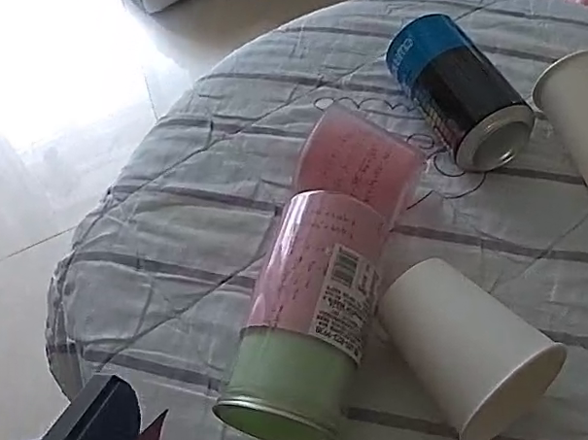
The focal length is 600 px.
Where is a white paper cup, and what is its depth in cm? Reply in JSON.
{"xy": [484, 366], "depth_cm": 27.4}
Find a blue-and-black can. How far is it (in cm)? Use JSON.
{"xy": [463, 94], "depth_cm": 39.5}
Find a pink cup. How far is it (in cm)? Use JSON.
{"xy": [349, 156], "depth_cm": 36.6}
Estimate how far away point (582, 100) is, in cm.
39.8
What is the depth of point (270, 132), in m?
0.450
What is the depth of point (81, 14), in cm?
179.4
